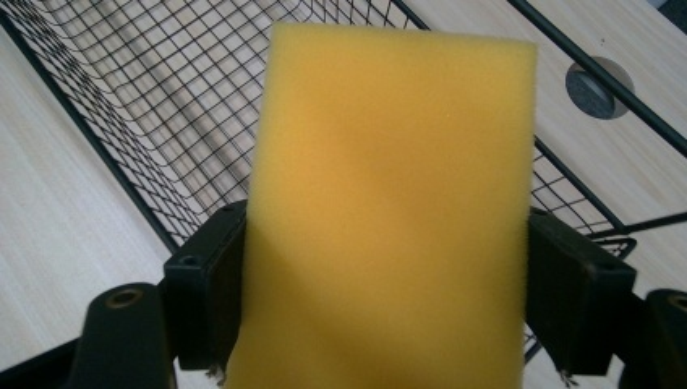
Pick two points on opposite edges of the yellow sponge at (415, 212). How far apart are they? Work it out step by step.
Real span ≈ 6.6 cm
Edge pixels: (248, 205), (525, 217)
Apparent span = √((525 - 248)² + (217 - 205)²) = 277 px
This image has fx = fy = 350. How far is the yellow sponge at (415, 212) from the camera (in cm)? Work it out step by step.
Depth = focal length × real span / apparent span = 350 × 6.6 / 277 = 8.3 cm
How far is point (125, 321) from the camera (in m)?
0.057
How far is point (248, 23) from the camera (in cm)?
24.8
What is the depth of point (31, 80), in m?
0.235
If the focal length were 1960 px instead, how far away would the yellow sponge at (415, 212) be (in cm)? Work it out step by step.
Depth = focal length × real span / apparent span = 1960 × 6.6 / 277 = 46.7 cm
